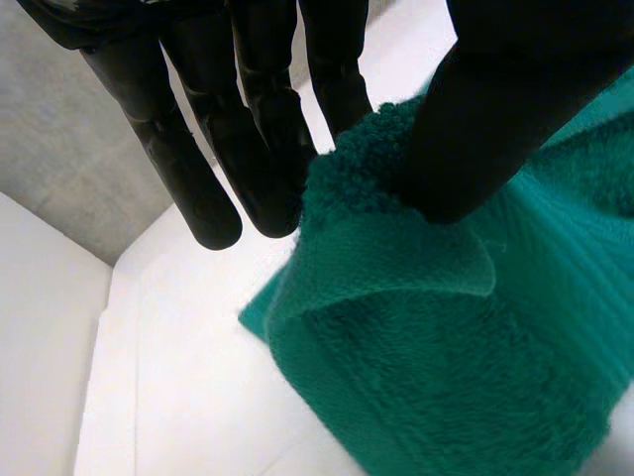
- viewer distance to pixel <23, 202>: 588 millimeters
- sensor-to-pixel <41, 106> distance: 551 millimeters
- depth to pixel <135, 189>: 642 millimeters
- pixel <64, 236> depth (from camera): 621 millimeters
- pixel <69, 254> range from camera: 589 millimeters
- pixel <399, 16> depth (from camera): 590 millimeters
